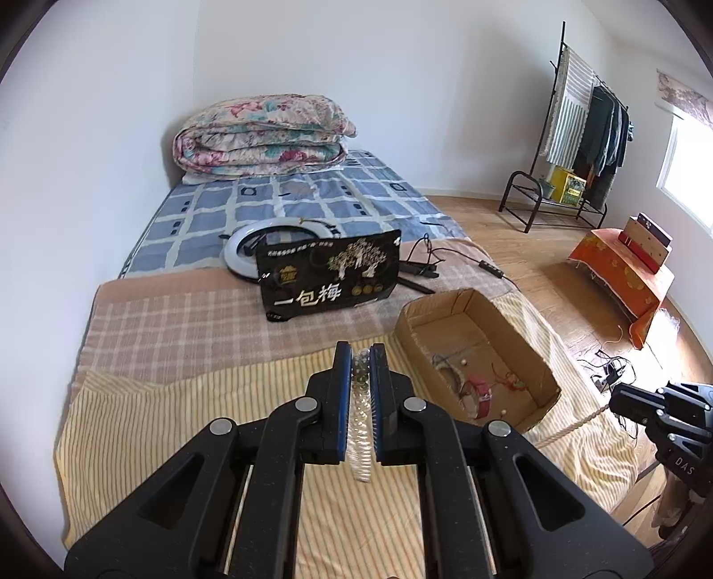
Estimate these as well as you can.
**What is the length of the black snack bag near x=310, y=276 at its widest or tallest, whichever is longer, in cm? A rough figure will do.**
23 cm

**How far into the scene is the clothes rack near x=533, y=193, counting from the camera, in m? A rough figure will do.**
1.66 m

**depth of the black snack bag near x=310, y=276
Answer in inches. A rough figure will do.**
17 in

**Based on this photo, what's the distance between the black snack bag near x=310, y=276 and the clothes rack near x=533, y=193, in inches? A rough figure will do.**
77 in

